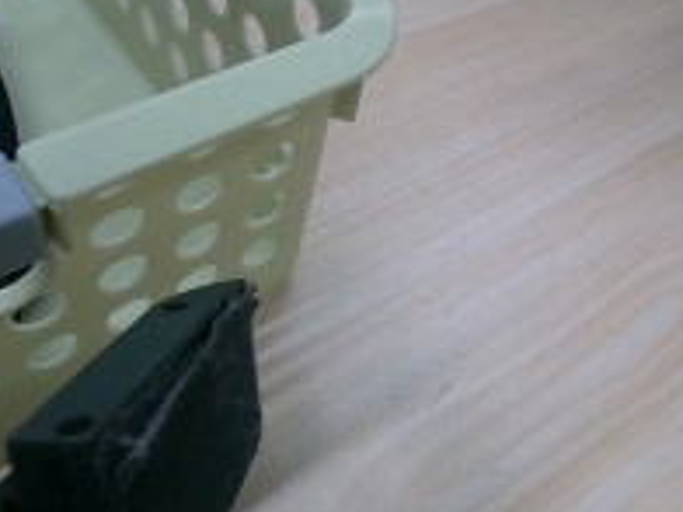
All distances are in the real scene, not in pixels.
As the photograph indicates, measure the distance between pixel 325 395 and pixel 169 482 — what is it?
107mm

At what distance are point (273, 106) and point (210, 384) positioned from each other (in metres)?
0.048

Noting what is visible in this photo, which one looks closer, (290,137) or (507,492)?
(290,137)

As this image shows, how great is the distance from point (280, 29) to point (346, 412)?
3.34 inches

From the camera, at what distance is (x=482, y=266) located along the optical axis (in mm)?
206

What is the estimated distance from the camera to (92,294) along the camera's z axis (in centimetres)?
14.4

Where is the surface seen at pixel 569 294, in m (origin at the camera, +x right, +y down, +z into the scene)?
(0.064, 0.011, 0.205)

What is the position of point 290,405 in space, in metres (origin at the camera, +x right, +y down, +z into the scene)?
(-0.011, 0.034, 0.176)

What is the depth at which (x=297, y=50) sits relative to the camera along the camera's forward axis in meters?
0.121

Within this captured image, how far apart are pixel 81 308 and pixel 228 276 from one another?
3.4 cm

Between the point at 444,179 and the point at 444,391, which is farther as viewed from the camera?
the point at 444,179

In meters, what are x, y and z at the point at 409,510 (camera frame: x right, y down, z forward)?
(0.015, 0.056, 0.165)

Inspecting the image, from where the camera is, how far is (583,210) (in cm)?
22.4

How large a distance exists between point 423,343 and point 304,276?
34 millimetres

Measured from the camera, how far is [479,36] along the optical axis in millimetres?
266

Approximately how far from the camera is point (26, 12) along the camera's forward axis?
0.235 metres

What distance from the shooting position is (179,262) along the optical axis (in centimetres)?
15.5

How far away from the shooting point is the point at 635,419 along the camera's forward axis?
7.25 inches

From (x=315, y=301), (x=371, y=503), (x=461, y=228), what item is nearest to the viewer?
(x=371, y=503)

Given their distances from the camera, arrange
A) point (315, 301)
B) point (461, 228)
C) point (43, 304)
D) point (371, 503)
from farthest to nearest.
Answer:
1. point (461, 228)
2. point (315, 301)
3. point (371, 503)
4. point (43, 304)

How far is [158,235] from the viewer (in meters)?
0.142

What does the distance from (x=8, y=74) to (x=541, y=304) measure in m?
0.156

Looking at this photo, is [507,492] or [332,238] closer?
[507,492]
